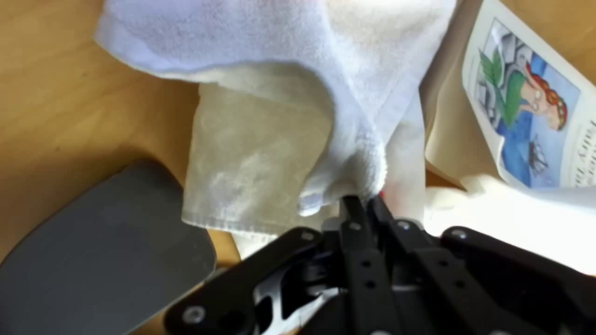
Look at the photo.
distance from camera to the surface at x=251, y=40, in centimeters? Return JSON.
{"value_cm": 15.5}
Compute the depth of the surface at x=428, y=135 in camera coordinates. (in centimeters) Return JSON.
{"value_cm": 23.4}
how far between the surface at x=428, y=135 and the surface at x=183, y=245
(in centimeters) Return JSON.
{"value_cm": 18.1}
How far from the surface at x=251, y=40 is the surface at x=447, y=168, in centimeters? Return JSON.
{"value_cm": 16.3}
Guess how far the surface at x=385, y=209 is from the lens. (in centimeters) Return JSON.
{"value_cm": 14.4}
